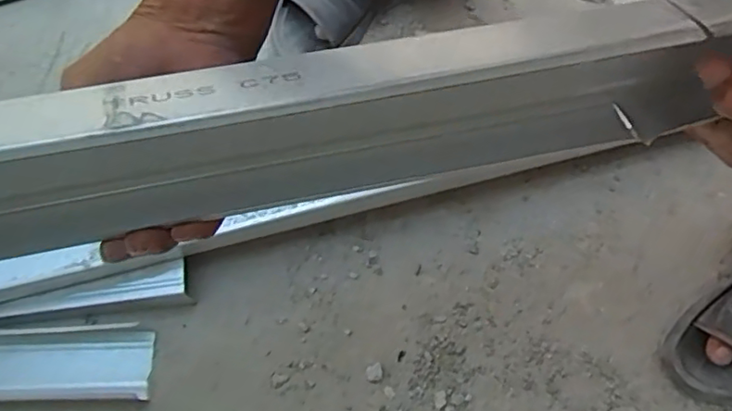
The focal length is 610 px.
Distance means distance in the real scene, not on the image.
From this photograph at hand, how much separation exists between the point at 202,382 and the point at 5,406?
0.706ft

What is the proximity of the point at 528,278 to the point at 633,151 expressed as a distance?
20.6cm

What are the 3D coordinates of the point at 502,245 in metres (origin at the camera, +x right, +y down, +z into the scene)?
(0.160, 0.047, 0.716)

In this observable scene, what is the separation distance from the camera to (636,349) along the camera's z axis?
2.187 ft

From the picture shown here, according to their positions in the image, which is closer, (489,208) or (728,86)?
(728,86)

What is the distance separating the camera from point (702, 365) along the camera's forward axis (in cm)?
63.4

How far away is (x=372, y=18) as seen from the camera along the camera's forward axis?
2.663 feet

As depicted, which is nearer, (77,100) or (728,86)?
(77,100)

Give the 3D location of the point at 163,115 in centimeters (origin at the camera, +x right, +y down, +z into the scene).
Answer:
(-8.7, -3.9, 26.5)

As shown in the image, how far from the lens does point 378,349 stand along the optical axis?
26.78 inches

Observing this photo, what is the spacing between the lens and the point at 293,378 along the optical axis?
674 millimetres

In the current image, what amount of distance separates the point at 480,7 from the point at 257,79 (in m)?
0.625

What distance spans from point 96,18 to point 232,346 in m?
0.497

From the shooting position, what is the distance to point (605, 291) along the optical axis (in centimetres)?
69.1

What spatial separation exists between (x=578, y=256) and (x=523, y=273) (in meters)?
0.067

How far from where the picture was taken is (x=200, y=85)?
278mm

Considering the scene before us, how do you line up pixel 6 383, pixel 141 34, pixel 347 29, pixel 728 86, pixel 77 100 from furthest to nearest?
1. pixel 347 29
2. pixel 6 383
3. pixel 728 86
4. pixel 141 34
5. pixel 77 100

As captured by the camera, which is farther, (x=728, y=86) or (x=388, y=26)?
(x=388, y=26)

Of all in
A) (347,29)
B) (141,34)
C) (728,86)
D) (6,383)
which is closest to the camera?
(141,34)

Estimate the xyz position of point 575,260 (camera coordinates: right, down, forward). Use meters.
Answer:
(0.242, 0.064, 0.706)

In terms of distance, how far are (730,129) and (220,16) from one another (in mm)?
307

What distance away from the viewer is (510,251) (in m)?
0.714

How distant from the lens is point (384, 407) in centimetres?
65.9
